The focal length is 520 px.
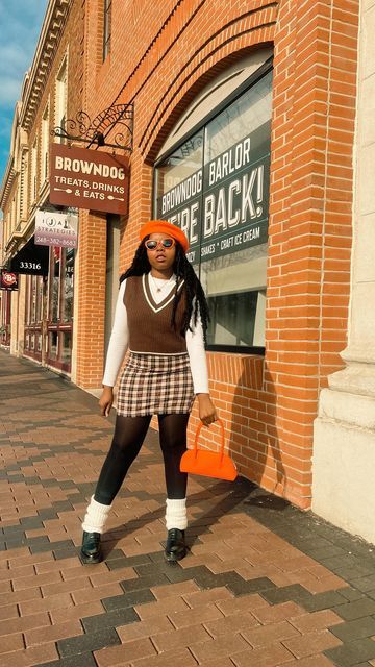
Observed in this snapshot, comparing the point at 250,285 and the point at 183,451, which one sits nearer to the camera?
the point at 183,451

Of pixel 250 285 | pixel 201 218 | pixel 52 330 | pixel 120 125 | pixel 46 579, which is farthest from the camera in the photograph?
pixel 52 330

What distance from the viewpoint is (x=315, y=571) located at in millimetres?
2732

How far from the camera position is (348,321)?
356 centimetres

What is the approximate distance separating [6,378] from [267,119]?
950 centimetres

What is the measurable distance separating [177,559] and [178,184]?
4.88m

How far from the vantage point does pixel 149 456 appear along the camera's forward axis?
5078mm

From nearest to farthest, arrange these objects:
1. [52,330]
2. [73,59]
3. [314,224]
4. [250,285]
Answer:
[314,224] < [250,285] < [73,59] < [52,330]

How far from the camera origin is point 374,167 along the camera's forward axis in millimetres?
3285

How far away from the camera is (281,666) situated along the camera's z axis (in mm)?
1988

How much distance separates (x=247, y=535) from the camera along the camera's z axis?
126 inches

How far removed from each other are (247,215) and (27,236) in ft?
56.7

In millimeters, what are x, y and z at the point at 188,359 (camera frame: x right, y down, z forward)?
(3, 146, 2945)

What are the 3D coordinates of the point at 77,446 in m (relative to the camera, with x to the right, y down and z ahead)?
(-1.15, 1.18, 5.38)

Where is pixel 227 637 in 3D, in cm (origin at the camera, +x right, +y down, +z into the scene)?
(17, 127, 216)

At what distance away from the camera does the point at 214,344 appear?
5555 mm

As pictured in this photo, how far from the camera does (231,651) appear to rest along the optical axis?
2070mm

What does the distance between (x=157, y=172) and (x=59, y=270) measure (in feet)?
22.2

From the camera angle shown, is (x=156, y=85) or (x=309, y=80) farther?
(x=156, y=85)

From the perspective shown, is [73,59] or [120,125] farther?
[73,59]

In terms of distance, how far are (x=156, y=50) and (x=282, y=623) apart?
6494mm

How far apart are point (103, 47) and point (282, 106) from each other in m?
7.36

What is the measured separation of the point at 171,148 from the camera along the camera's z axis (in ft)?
22.0
